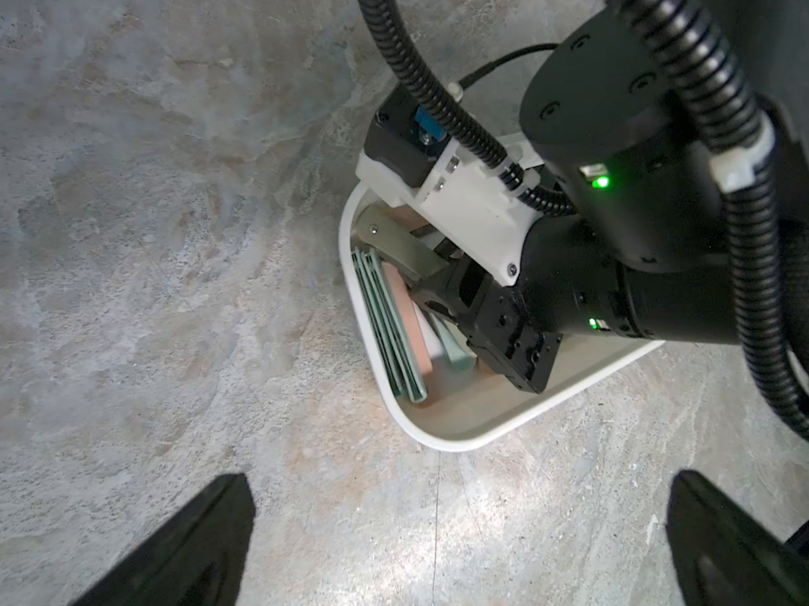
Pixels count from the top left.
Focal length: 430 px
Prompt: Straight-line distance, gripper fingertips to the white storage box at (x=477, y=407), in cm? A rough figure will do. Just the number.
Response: 19

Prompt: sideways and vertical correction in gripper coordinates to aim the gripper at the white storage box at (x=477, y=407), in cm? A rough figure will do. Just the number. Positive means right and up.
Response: (2, -12)

